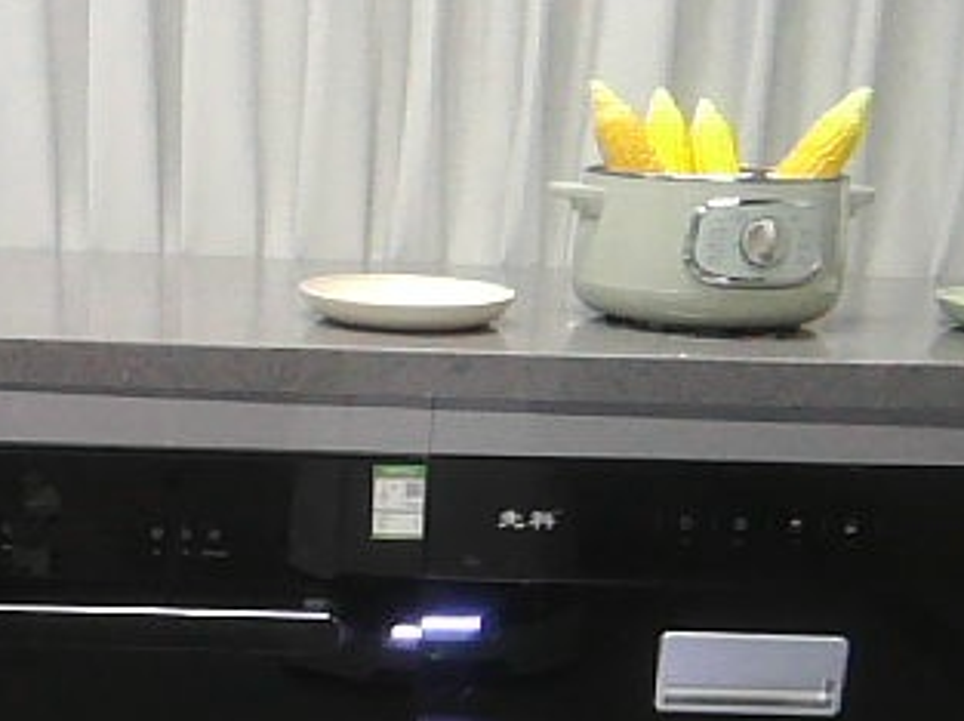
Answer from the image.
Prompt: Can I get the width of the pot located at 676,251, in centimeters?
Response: 12.6cm

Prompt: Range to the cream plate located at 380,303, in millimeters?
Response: 1281mm

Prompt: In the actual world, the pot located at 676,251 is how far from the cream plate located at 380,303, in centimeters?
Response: 26.0cm

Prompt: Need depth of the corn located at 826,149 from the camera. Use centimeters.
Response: 134.7cm

